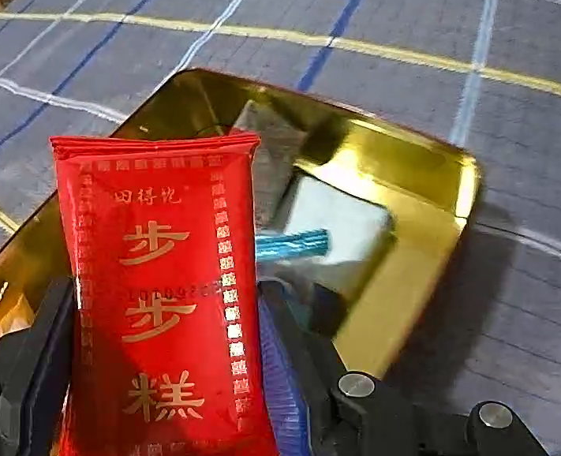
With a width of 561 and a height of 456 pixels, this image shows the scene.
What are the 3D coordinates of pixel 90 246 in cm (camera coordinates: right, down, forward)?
(-4.3, 0.5, 10.6)

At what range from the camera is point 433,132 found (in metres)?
0.27

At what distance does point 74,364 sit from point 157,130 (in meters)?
0.19

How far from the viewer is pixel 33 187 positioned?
304mm

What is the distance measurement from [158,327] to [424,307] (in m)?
0.10

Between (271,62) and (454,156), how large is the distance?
17.7 cm

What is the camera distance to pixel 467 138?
26.0 centimetres

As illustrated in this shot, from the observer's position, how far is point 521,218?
0.23m

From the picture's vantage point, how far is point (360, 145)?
0.24 m

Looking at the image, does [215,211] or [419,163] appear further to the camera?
[419,163]

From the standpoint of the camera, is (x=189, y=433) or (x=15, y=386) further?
(x=189, y=433)

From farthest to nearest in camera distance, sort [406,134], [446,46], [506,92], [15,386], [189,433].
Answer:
1. [446,46]
2. [506,92]
3. [406,134]
4. [189,433]
5. [15,386]

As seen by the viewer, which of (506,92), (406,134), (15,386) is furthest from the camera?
(506,92)

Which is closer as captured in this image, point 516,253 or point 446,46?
point 516,253

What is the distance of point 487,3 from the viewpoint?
322 mm

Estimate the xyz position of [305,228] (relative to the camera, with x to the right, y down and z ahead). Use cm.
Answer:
(1.2, 0.0, 22.8)

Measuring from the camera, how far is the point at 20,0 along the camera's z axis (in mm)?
527

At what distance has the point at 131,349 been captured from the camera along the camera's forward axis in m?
0.10

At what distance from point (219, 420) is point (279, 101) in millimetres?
179

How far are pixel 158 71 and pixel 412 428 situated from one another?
337 millimetres

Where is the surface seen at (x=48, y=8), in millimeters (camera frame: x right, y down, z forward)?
(-265, -258, 484)

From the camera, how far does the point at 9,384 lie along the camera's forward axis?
72 mm

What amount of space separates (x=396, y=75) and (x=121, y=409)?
0.872ft
